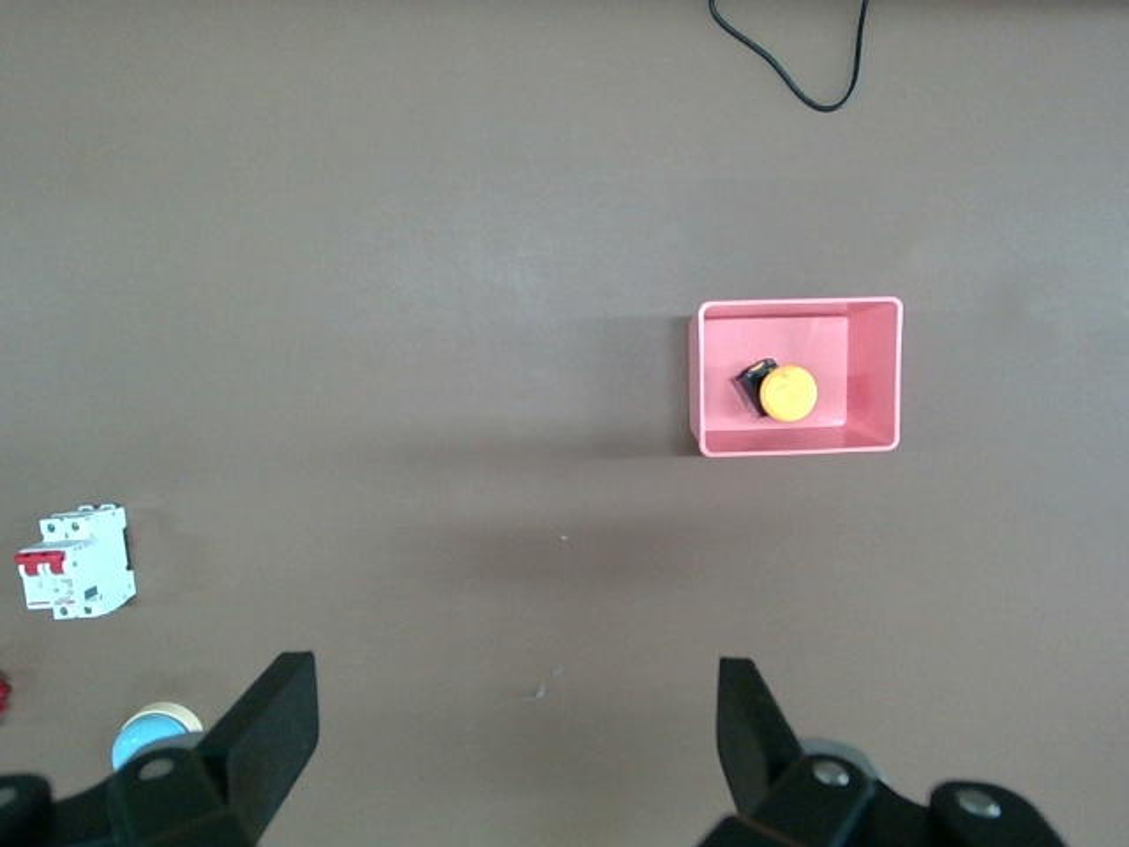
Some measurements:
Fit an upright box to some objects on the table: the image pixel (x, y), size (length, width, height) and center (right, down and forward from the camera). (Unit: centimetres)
- white circuit breaker: [80, 567], [7.9, 4.7, 6.8], [-36.2, 10.3, 51.3] cm

